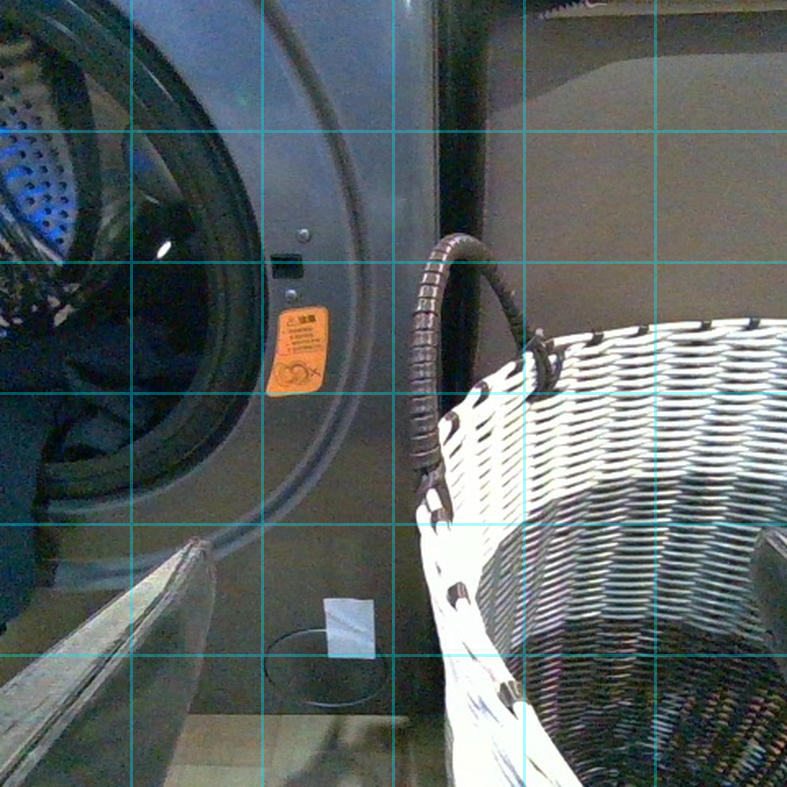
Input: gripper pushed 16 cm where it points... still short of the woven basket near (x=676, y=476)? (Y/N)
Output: Y
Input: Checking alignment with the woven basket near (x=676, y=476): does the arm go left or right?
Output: right
